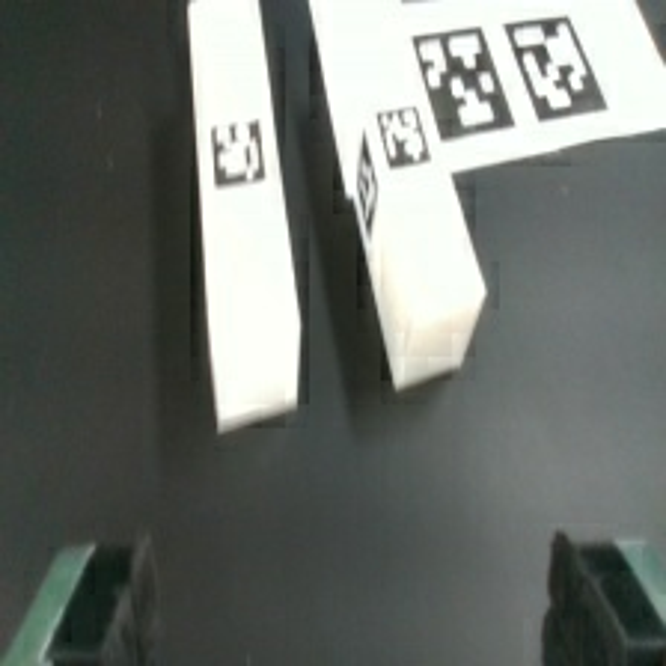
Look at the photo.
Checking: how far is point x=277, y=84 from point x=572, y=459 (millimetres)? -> 170 mm.
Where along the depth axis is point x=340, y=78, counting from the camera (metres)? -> 0.230 m.
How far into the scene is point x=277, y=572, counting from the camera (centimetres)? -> 16.5 cm.
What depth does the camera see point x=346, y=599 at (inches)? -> 6.5 in.
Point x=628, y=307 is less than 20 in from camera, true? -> Yes.
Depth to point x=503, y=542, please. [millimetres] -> 178 mm.
